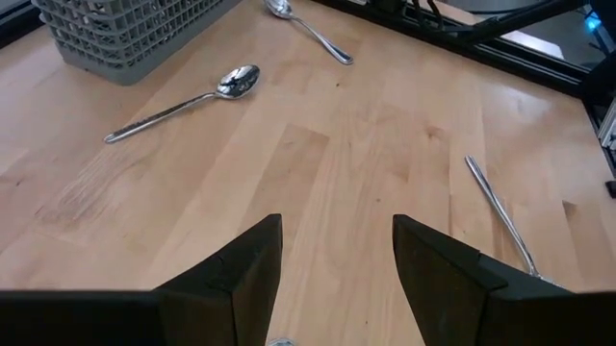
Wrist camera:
Input: gripper pushed 90 millimetres where it points... still short of the spoon handle at (138,126)?
Output: yes
Input: If I want the fingers aimed exactly at the basket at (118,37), how do I shift them without going forward, in mm?
Output: left 188, up 79
Input: Should the hand be moved left or right to match up with the spoon handle at (138,126)?
Output: left
Input: How far am I from the thin curved shaft at (474,166), measured at the fingertips, in mm?
Output: 318
Input: If the end effector travels 100 millimetres straight along where it's pointed, does it stop short of the basket?
Output: yes
